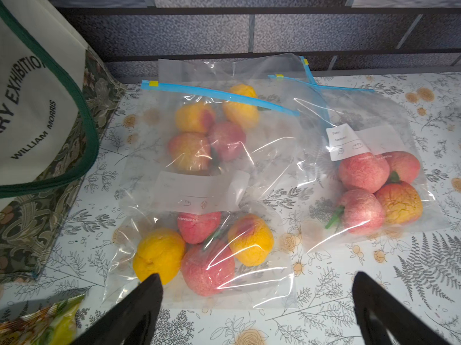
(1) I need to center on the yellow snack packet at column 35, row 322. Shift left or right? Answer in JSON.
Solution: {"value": "left"}
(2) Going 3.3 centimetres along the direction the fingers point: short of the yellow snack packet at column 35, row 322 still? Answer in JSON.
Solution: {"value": true}
